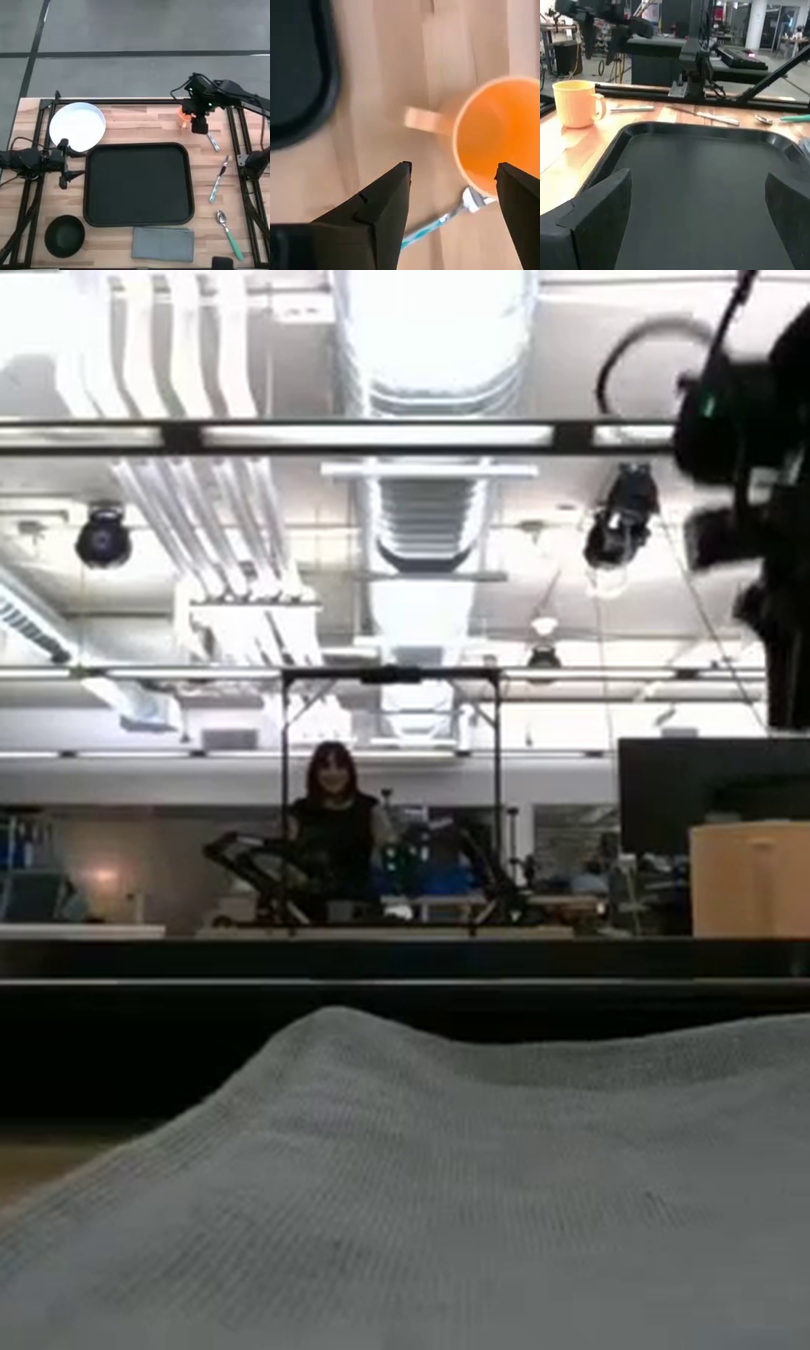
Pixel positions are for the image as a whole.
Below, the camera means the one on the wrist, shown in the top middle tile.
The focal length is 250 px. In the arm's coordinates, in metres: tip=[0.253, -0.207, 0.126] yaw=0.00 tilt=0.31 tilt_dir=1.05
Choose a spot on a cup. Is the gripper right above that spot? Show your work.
Cup: pixel (512, 135)
Going straight down, the gripper lands at: (424, 139)
Offset right in the image ~ 0.085 m
Offset up in the image ~ 0.005 m
Image right, in the arm's axes = (cos(yaw), sin(yaw)) = (cos(0.00), sin(0.00)) = (1.000, 0.000)
Image up, in the arm's axes = (-sin(yaw), cos(yaw)) = (0.000, 1.000)
Move = offset right * image right + offset up * image up = 0.085 * (1.000, 0.000) + 0.005 * (0.000, 1.000) = (0.085, 0.005) m
Goal = tip + move = (0.253, -0.207) + (0.085, 0.005) = (0.338, -0.202) m
Length of the move = sqrt(0.085**2 + 0.005**2) = 0.085 m
Lined up (within 0.02 m)? 0.085 >= 0.02, so no
